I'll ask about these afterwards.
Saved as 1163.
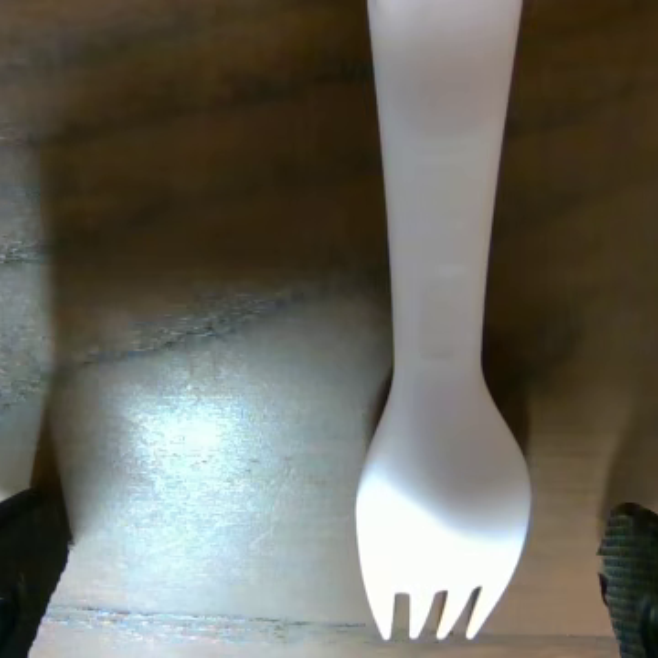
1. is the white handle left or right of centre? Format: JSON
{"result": "right"}
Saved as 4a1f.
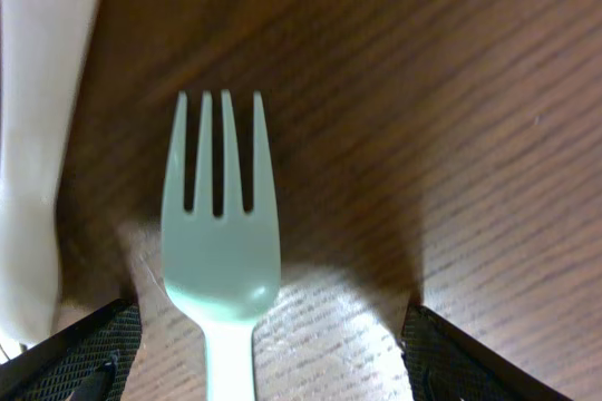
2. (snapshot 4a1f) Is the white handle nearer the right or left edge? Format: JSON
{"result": "left"}
